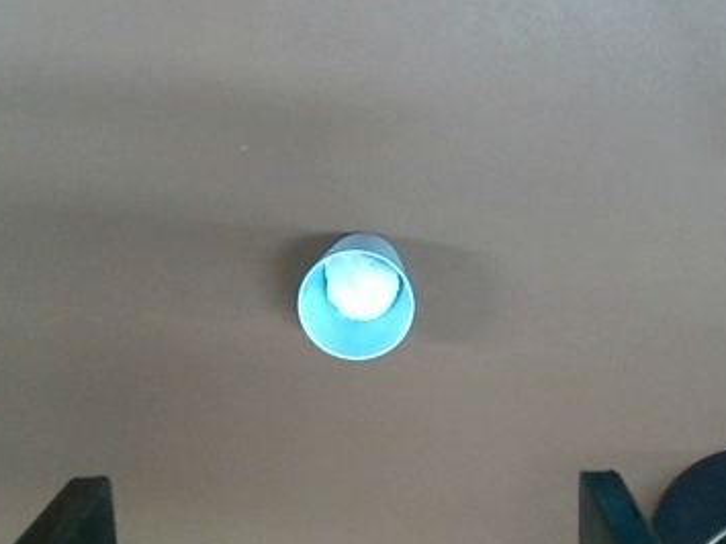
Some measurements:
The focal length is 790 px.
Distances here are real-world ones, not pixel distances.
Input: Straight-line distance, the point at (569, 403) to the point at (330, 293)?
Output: The segment joining the point at (569, 403) and the point at (330, 293) has a length of 20.9 cm.
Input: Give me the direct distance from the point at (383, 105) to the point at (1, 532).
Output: The distance separating the point at (383, 105) and the point at (1, 532) is roughly 48.3 cm.
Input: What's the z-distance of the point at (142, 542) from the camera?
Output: Measured from the camera, the point at (142, 542) is 69.0 cm away.
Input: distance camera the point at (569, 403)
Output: The picture puts the point at (569, 403) at a depth of 62.2 cm.
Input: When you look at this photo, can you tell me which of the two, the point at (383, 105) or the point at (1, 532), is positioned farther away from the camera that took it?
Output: Of the point at (383, 105) and the point at (1, 532), the more remote from the camera is the point at (1, 532).
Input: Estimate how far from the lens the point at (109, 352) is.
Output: The point at (109, 352) has a depth from the camera of 63.7 cm.
